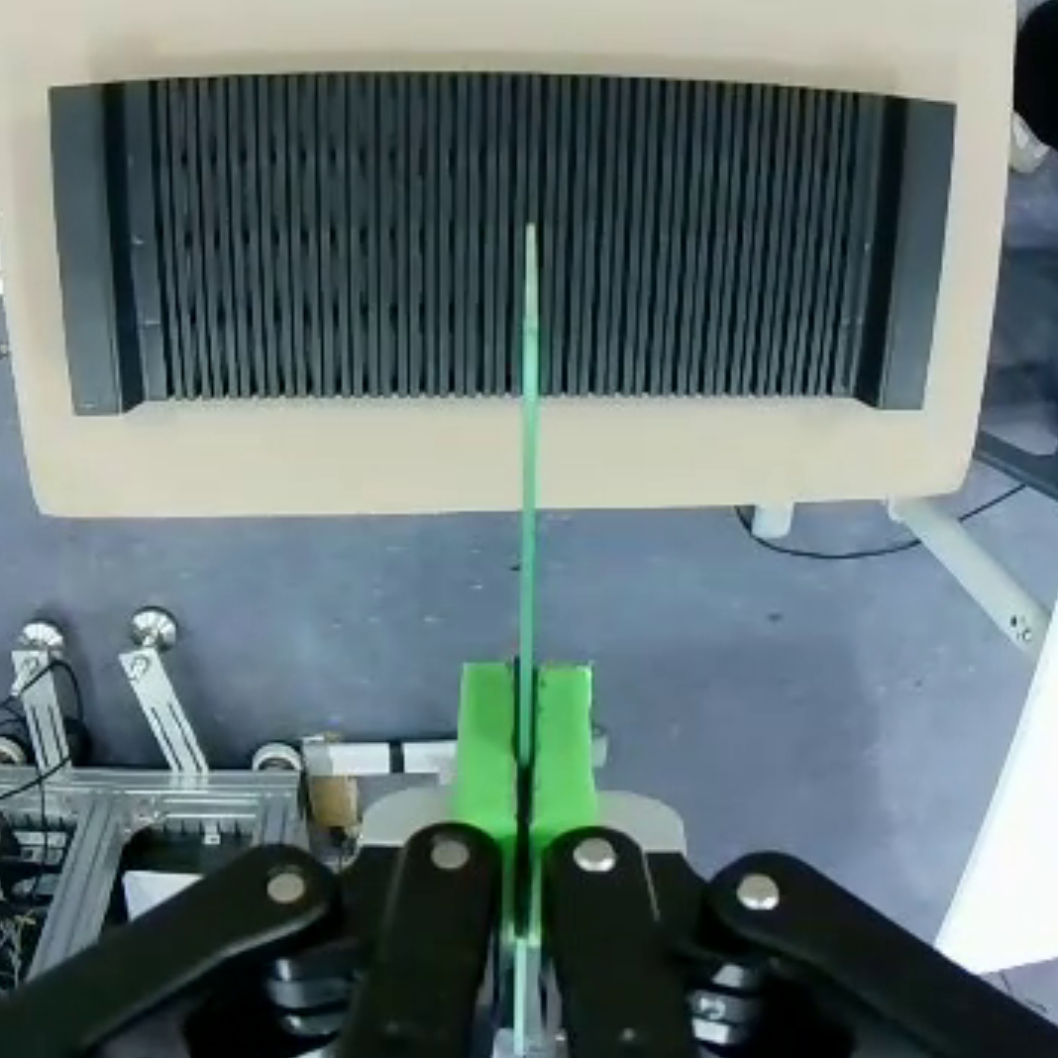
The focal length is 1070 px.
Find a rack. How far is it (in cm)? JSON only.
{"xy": [301, 233], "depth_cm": 56.0}
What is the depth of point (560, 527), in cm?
168.5
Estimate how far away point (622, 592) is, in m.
1.732
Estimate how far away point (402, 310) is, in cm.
58.1
